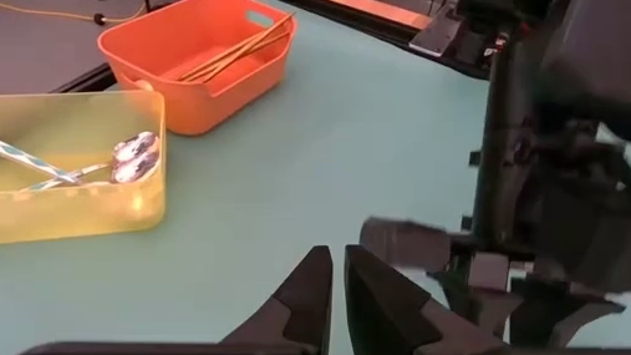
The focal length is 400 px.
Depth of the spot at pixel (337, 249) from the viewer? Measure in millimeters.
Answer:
359 millimeters
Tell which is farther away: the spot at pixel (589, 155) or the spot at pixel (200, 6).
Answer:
the spot at pixel (200, 6)
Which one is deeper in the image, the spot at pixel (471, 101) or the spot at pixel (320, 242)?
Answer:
the spot at pixel (471, 101)
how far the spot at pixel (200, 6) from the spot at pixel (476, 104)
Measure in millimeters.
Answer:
382 millimeters
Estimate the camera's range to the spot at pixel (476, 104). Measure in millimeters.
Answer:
550 millimeters
